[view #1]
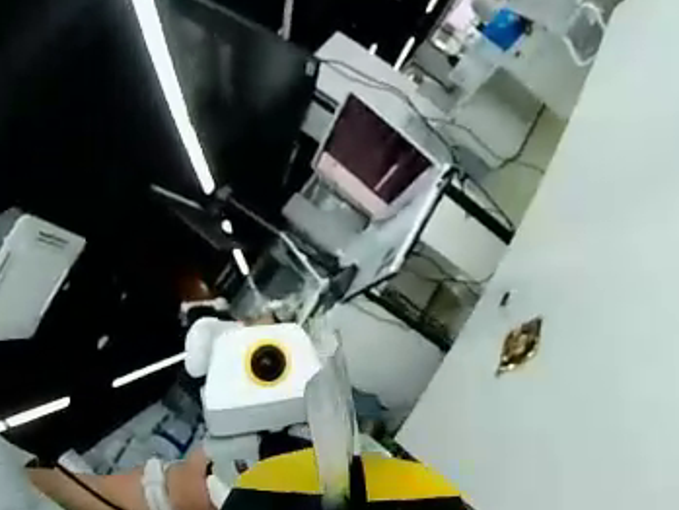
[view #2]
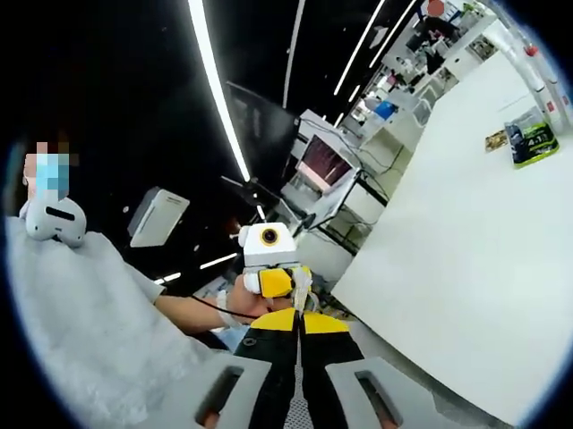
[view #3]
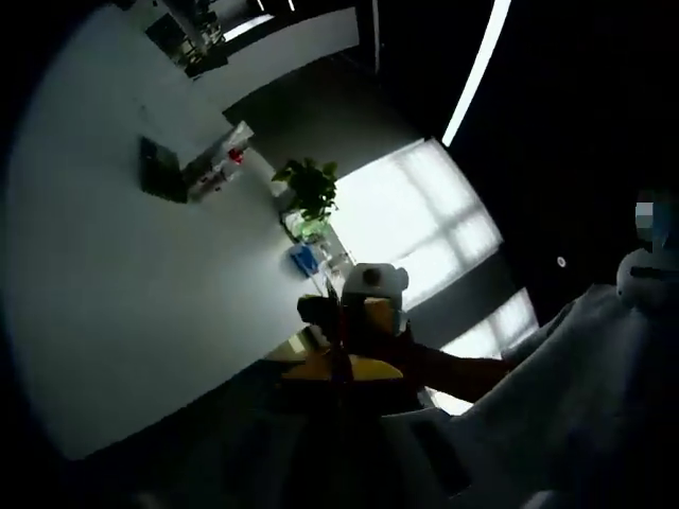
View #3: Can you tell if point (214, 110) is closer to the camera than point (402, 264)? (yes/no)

yes

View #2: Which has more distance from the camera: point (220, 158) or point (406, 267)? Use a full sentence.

Of point (406, 267) and point (220, 158), the one sitting further away is point (220, 158).

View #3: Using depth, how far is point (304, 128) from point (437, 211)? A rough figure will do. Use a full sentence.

The distance of point (304, 128) from point (437, 211) is about 2.03 meters.

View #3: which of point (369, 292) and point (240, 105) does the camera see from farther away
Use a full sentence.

Comparing point (369, 292) with point (240, 105), the object at greater depth is point (240, 105).

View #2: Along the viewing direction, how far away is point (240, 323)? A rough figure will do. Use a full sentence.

Looking through the camera, point (240, 323) is about 0.29 meters away.

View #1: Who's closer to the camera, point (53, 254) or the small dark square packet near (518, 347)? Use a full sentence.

Comparing point (53, 254) with the small dark square packet near (518, 347), the nearer to the camera is the small dark square packet near (518, 347).

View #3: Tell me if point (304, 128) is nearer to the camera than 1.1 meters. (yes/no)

no

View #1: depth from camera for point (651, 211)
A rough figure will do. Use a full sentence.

Point (651, 211) appears at a camera distance of 0.31 meters.

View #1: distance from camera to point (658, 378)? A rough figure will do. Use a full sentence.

From where the picture was taken, point (658, 378) is about 0.21 meters away.

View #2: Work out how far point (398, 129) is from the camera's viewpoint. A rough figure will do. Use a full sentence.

The distance from the camera to point (398, 129) comes out to 2.23 meters.

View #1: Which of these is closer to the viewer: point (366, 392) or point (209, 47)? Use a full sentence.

Point (366, 392) and point (209, 47) differ in depth, and the closer of them is point (209, 47).

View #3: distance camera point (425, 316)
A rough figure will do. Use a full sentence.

The distance between the lens and point (425, 316) is 2.38 meters.

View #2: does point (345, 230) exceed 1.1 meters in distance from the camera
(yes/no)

yes

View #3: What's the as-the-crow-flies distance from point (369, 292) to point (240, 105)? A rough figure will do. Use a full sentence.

As the crow flies, point (369, 292) to point (240, 105) is 3.62 meters.

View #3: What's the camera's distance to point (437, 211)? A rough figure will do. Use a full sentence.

The estimated depth of point (437, 211) from the camera is 2.50 meters.

